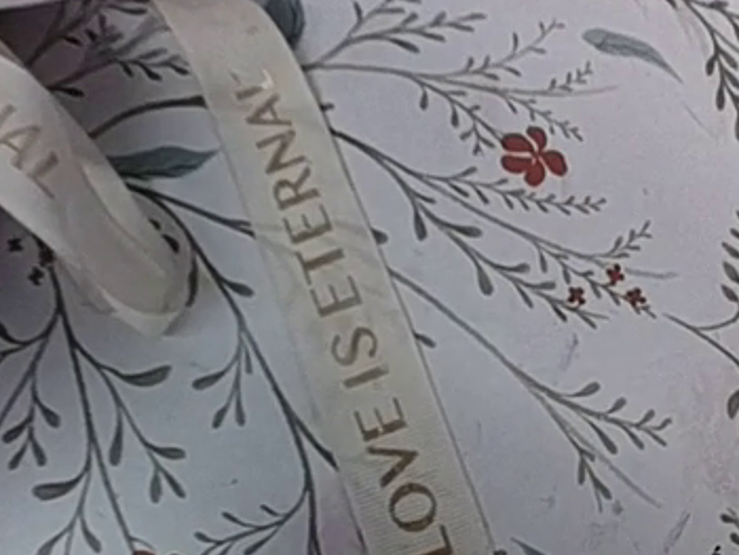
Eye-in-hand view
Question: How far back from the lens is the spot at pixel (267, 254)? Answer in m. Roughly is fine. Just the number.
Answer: 0.15

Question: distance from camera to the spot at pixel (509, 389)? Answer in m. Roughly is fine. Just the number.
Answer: 0.14

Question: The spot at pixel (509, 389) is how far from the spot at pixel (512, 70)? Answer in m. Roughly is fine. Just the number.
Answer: 0.07

